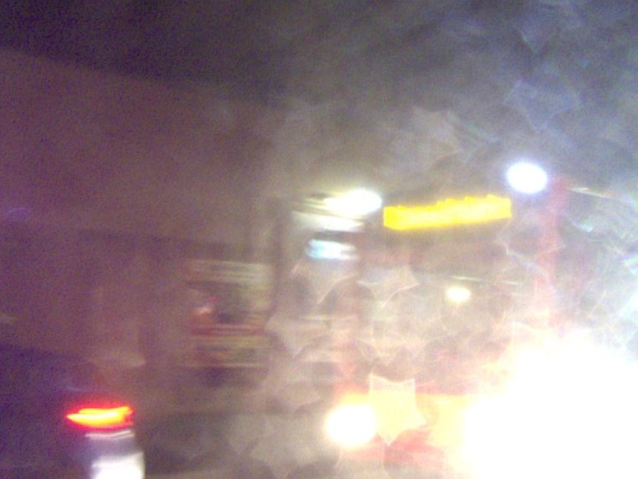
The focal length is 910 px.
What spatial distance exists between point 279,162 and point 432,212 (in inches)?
210

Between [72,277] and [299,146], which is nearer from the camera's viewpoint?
[72,277]

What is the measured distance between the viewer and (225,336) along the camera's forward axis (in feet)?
42.6

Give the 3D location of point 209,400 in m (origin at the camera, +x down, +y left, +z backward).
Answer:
(2.22, 1.57, -12.82)

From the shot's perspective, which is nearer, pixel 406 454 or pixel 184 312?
pixel 406 454

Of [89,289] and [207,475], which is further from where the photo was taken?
[89,289]

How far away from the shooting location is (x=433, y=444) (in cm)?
826

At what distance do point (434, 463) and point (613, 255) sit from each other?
247 cm

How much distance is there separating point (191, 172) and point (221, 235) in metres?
0.97

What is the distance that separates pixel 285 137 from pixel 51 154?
3.80 metres

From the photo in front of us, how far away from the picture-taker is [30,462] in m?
5.43

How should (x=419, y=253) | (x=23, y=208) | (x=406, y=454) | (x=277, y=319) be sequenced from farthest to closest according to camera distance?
1. (x=277, y=319)
2. (x=23, y=208)
3. (x=419, y=253)
4. (x=406, y=454)

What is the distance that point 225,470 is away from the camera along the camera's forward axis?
8.86 m

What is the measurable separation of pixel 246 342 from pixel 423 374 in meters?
5.25

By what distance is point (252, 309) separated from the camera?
1331cm

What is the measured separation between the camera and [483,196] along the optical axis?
27.6ft

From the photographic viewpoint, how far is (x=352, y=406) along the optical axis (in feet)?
29.8

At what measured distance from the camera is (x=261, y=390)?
1339 centimetres

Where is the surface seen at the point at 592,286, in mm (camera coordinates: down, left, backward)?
(384, -2300, -7724)

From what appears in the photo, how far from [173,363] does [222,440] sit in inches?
91.4

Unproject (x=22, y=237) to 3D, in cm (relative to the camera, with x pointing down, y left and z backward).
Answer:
(-2, 368, -1121)

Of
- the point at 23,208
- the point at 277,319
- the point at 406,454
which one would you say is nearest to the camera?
the point at 406,454

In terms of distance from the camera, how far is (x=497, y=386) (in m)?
7.86
